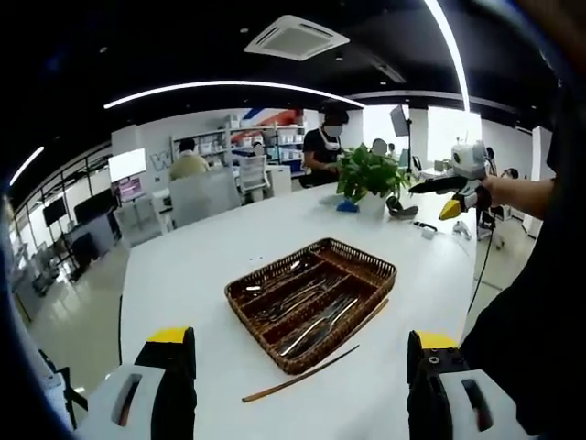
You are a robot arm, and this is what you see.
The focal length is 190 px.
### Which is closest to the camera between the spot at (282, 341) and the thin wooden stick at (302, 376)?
thin wooden stick at (302, 376)

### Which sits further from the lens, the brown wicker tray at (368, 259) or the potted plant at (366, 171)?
potted plant

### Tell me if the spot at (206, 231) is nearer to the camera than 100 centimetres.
yep

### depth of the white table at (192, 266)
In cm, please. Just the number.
57.2

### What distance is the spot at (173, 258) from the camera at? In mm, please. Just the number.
621

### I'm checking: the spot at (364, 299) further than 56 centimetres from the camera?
nope

